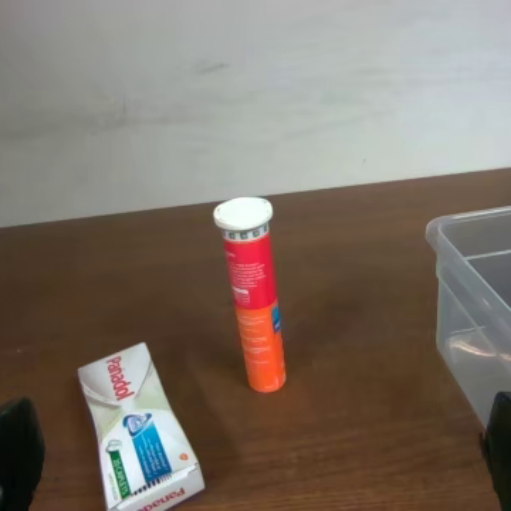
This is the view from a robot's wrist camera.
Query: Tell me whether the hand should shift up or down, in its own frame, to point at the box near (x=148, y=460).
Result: Move the gripper down.
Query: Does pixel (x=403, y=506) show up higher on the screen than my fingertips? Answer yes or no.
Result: No.
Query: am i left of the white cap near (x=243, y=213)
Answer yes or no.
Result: no
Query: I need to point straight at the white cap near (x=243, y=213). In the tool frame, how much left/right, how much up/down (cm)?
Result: Shift 1.4 centimeters left and 2.3 centimeters down.
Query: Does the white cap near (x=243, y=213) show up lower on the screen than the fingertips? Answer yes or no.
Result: No.
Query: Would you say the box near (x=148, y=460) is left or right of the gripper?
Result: Left, judging by the image.
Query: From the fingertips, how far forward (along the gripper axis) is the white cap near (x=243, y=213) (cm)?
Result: I'd say 18.0 centimeters.
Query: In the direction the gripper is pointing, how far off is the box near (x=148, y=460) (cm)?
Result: Roughly 10.4 centimeters ahead of the tips.
